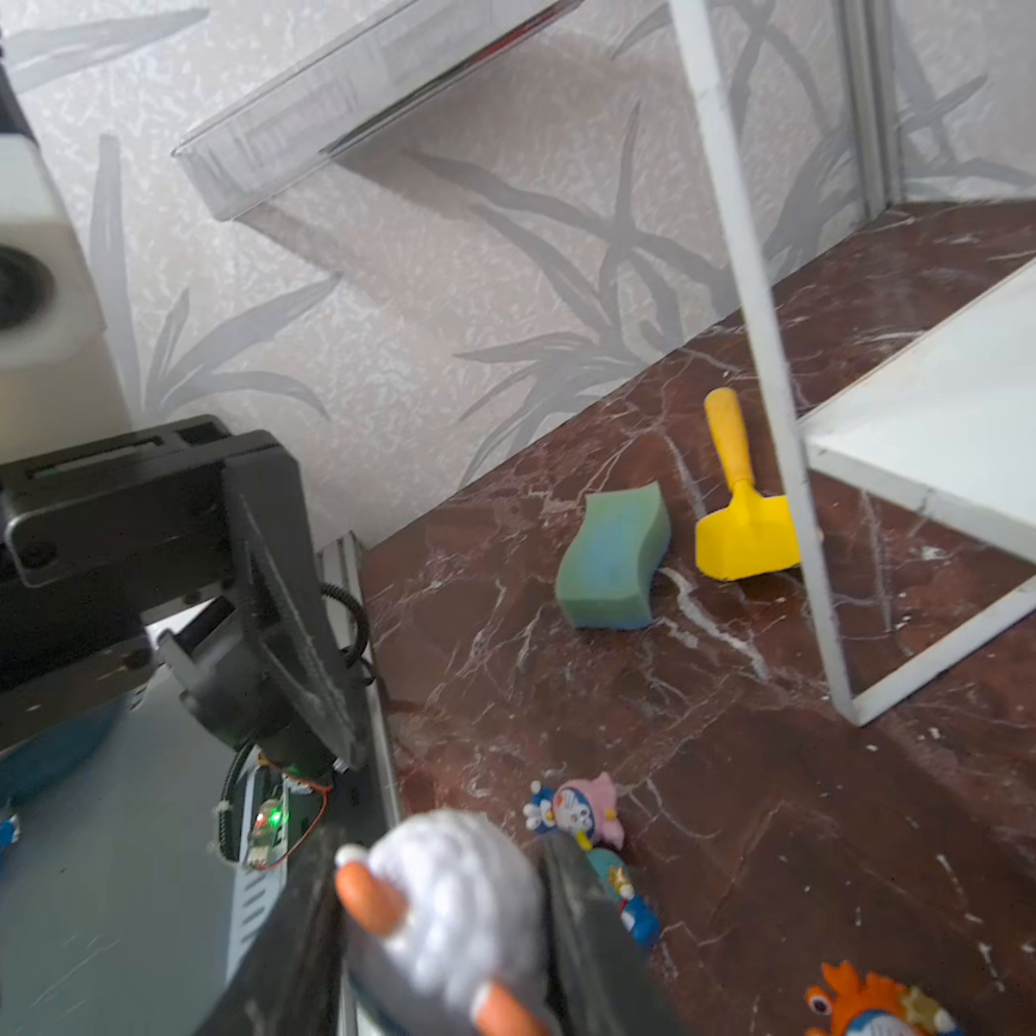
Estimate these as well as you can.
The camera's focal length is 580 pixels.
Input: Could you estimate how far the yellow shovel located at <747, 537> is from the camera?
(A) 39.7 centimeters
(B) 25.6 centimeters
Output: (A) 39.7 centimeters
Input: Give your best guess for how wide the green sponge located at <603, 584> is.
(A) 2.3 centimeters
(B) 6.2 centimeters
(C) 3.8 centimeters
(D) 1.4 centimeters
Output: (B) 6.2 centimeters
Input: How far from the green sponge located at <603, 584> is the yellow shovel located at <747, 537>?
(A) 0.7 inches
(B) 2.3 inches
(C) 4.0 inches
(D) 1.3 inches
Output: (C) 4.0 inches
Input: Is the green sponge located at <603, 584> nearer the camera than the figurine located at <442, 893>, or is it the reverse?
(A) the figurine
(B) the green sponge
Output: (A) the figurine
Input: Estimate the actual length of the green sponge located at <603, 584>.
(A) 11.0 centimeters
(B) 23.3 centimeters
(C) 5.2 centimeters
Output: (A) 11.0 centimeters
